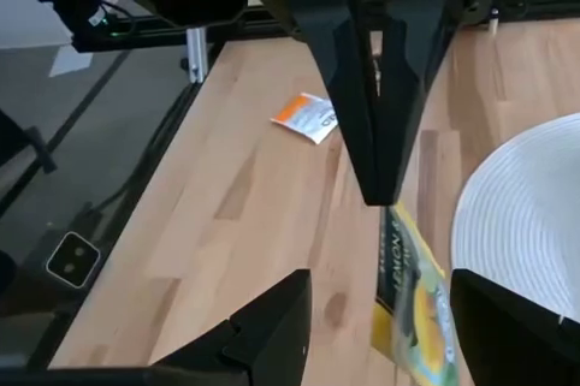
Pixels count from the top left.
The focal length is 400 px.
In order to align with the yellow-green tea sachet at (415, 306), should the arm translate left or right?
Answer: Right
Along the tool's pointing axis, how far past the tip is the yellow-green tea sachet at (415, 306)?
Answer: Approx. 1.3 cm
